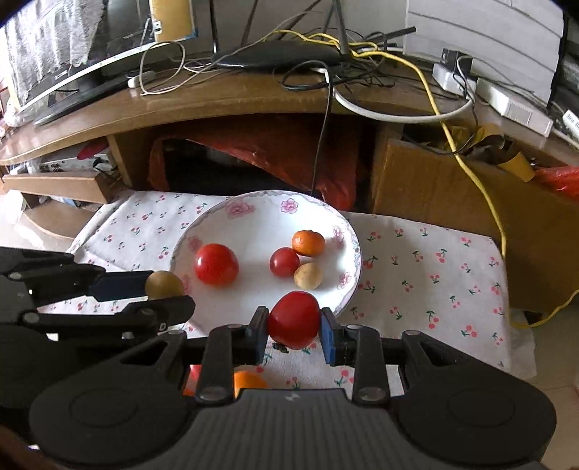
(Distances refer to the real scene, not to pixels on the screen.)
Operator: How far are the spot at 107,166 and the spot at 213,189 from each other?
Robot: That's roughly 20.2 centimetres.
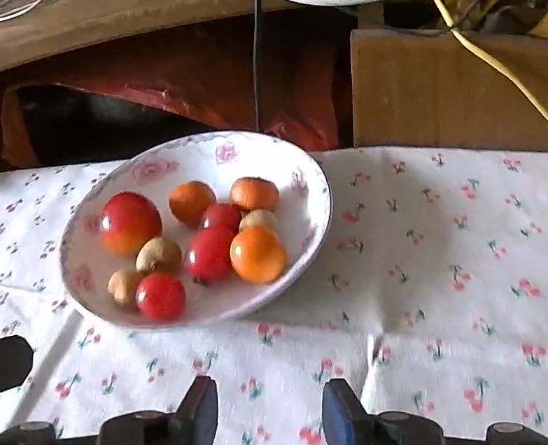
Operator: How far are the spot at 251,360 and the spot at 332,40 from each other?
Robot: That's roughly 39.8 centimetres.
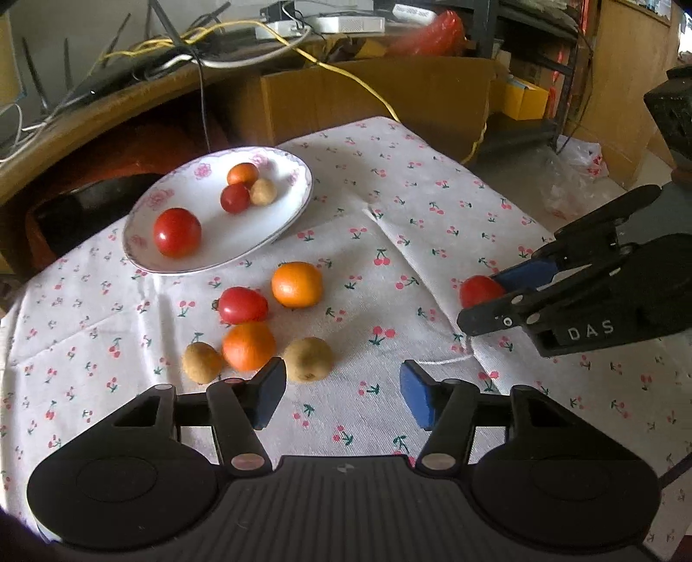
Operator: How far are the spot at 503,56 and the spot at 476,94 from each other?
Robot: That's roughly 47.1 centimetres.
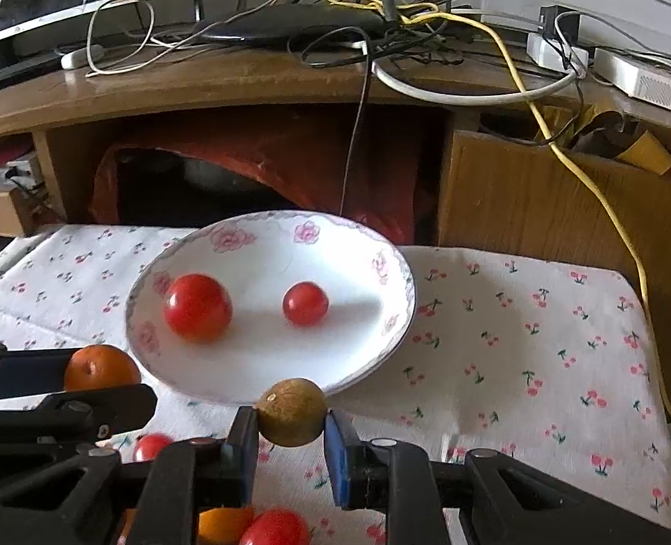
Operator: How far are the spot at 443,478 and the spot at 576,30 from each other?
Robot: That's roughly 48.7 centimetres.
